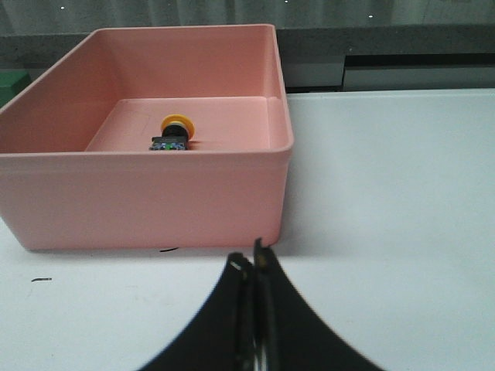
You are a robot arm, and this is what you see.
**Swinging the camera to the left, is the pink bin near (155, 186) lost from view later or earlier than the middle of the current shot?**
later

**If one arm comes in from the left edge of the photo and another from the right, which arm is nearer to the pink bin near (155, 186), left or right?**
left

